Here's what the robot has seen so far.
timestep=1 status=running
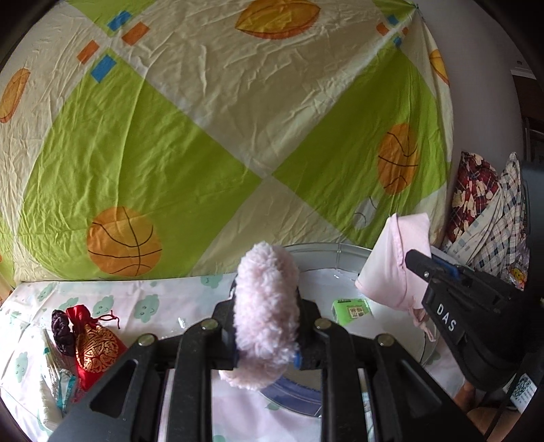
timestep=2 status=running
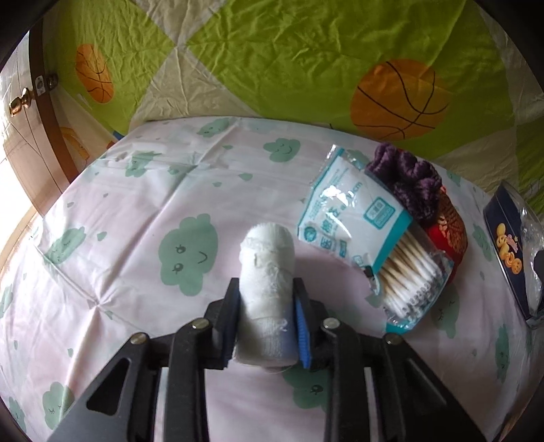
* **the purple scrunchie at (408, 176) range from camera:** 11.3 cm
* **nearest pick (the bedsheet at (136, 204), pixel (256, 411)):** Pixel (256, 411)
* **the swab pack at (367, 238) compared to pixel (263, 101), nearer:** The swab pack at (367, 238)
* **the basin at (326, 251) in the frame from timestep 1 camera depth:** 35.7 cm
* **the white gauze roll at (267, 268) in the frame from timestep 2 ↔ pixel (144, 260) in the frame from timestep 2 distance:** 9.8 cm
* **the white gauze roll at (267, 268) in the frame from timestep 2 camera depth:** 10.7 cm
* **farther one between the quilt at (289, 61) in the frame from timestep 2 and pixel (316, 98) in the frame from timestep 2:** Pixel (316, 98) in the frame from timestep 2
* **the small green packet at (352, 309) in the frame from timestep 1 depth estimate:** 24.0 cm
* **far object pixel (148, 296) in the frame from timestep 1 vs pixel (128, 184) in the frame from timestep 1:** Pixel (148, 296) in the frame from timestep 1
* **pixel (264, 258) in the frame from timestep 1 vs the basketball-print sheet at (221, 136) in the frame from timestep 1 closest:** Pixel (264, 258) in the frame from timestep 1
